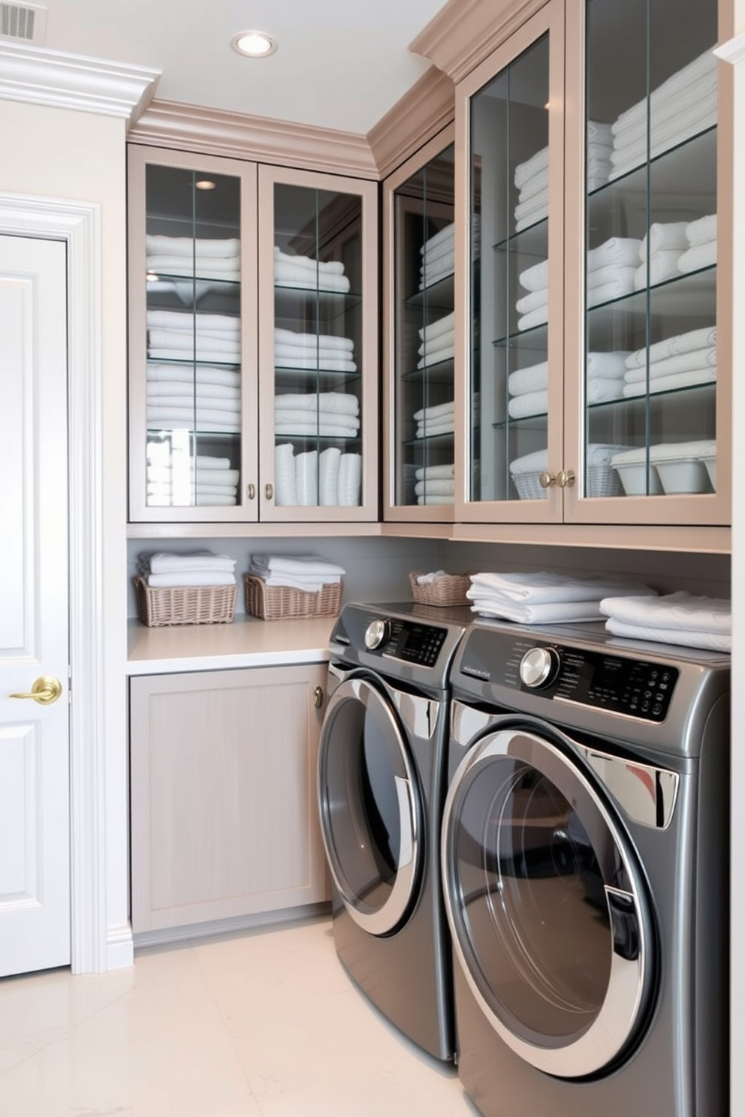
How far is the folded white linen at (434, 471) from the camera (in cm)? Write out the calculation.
Edges: (415, 473), (454, 471)
Real size ≈ 11.8 cm
Size in the image = sqrt((454 - 415)^2 + (473 - 471)^2) = 39 px
Focal length ≈ 860 px
Depth = focal length * real size / size in the image = 860 * 11.8 / 39 = 260.2 cm
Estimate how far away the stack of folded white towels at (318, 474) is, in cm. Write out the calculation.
Edges: (274, 474), (361, 474)
Real size ≈ 29.0 cm
Size in the image = 361 - 274 = 87 px
Depth = focal length * real size / size in the image = 860 * 29.0 / 87 = 286.7 cm
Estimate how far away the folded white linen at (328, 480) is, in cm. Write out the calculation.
Edges: (330, 447), (326, 506)
Real size ≈ 19.9 cm
Size in the image = sqrt((330 - 326)^2 + (506 - 447)^2) = 59 px
Depth = focal length * real size / size in the image = 860 * 19.9 / 59 = 290.1 cm
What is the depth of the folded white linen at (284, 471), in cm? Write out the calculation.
Edges: (283, 443), (286, 506)
Real size ≈ 20.7 cm
Size in the image = sqrt((286 - 283)^2 + (506 - 443)^2) = 63 px
Depth = focal length * real size / size in the image = 860 * 20.7 / 63 = 282.6 cm
